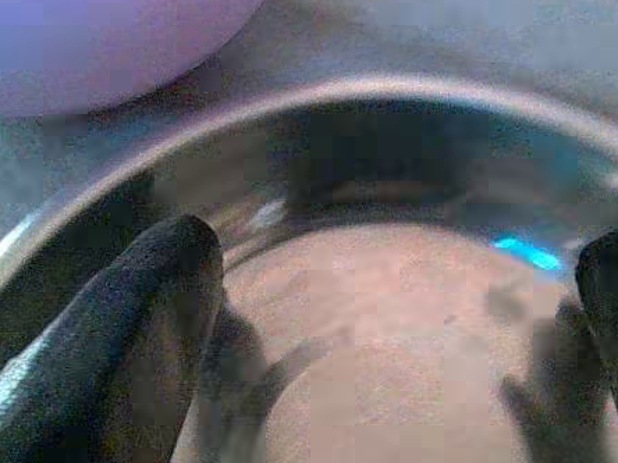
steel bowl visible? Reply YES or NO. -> YES
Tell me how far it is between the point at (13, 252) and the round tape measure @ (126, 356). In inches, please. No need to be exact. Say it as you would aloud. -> round tape measure not visible
